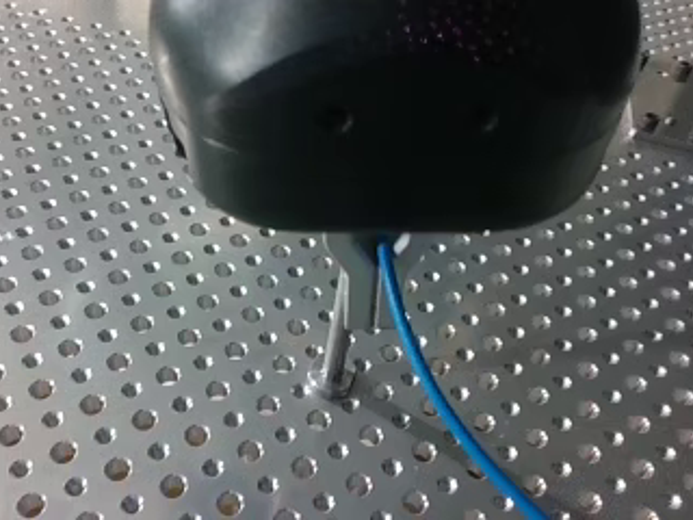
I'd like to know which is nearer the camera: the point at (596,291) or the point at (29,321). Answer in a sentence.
Weighing the point at (596,291) against the point at (29,321) for camera distance, the nearer is the point at (29,321).
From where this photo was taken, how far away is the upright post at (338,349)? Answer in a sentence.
The upright post at (338,349) appears at a camera distance of 23.9 cm.
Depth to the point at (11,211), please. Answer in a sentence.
The estimated depth of the point at (11,211) from the camera is 30.1 cm.
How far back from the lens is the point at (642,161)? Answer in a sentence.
The point at (642,161) sits 39.1 cm from the camera.
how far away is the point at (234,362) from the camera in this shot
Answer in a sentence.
Measured from the camera, the point at (234,362) is 25.7 cm away.
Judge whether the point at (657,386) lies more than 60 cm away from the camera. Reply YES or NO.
NO
